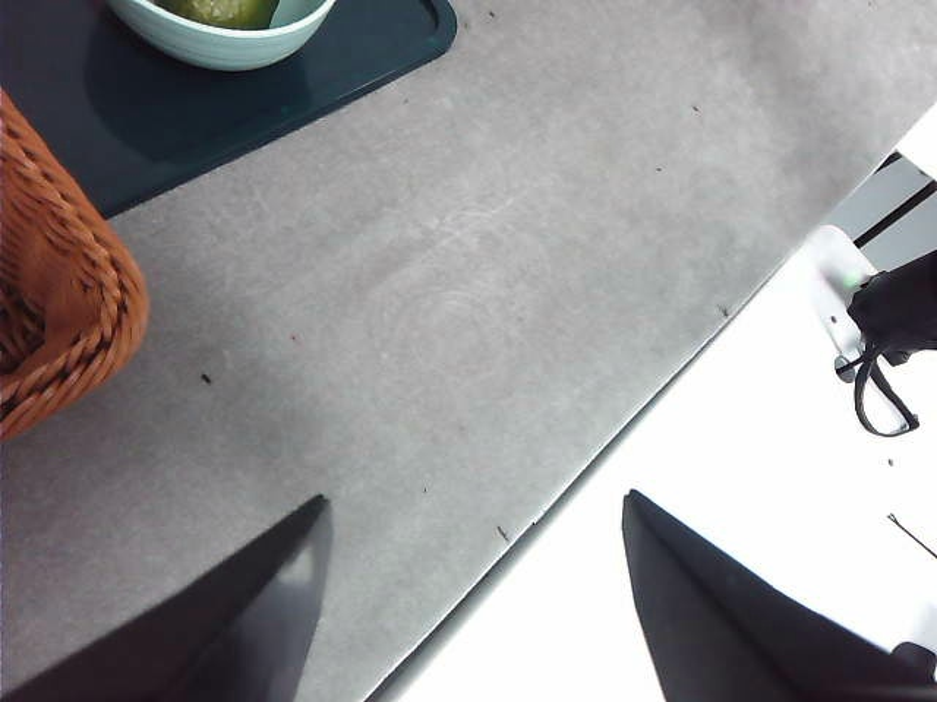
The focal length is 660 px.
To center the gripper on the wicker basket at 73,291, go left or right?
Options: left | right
left
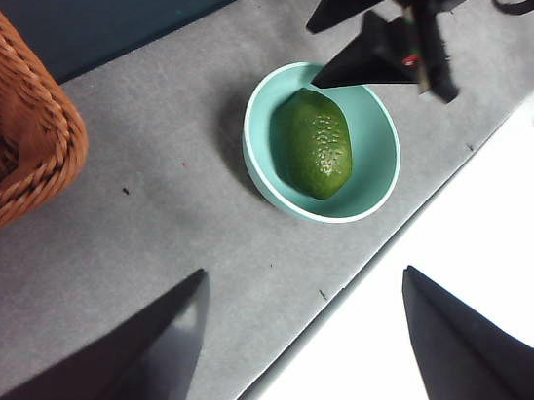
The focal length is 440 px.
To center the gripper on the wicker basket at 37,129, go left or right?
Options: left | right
left
